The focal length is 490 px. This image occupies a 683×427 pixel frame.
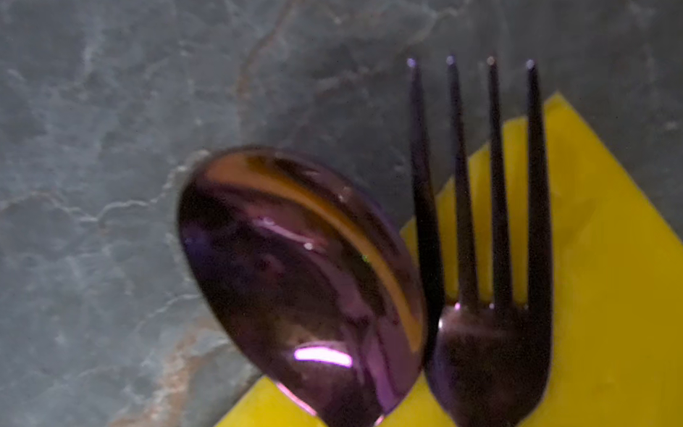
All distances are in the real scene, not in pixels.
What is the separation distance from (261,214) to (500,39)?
45mm

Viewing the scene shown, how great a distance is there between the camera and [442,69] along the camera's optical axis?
0.083m

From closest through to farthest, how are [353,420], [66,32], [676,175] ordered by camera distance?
[676,175], [353,420], [66,32]

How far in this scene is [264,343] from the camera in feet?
0.274

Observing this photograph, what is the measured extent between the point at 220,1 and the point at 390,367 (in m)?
0.067

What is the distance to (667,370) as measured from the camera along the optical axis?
7.1 centimetres

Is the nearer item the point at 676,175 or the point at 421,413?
the point at 676,175

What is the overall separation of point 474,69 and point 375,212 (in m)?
0.030

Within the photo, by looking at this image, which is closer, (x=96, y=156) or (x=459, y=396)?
(x=459, y=396)

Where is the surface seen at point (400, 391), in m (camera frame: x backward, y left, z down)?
(-0.082, -0.010, 0.029)

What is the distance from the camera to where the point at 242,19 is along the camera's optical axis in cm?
9.7

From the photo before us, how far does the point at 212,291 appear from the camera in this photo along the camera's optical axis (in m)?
0.083

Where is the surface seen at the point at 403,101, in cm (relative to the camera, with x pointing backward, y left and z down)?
(-8.6, -1.2, -1.8)

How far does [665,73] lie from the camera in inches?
2.67

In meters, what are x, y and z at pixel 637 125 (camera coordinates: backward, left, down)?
(-0.070, -0.047, -0.014)

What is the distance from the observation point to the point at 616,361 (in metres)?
0.074

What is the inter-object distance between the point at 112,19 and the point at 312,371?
72 millimetres

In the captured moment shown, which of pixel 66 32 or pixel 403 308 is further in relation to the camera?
pixel 66 32

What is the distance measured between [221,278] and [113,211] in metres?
0.046

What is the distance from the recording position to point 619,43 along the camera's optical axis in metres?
0.070

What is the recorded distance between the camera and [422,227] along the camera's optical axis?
0.084 meters

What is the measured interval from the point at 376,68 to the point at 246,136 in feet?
0.092

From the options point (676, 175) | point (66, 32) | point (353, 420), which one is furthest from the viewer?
point (66, 32)
